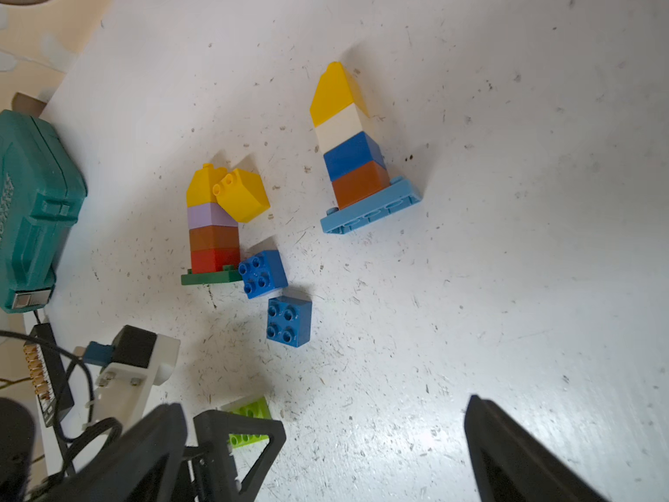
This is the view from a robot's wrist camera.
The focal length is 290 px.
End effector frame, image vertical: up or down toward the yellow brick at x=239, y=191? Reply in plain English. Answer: It has to go up to point at the yellow brick at x=239, y=191.
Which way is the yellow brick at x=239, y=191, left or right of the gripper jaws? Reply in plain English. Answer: Left.
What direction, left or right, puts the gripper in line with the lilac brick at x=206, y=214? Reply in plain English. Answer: Going by the photo, left.
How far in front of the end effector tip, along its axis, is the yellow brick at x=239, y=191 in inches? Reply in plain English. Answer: 7.2 inches forward.
